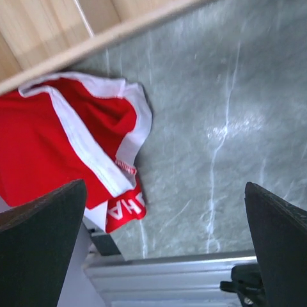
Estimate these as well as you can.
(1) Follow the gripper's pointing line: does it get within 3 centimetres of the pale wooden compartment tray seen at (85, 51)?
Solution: No.
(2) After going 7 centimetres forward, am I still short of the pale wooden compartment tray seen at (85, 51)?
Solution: Yes.
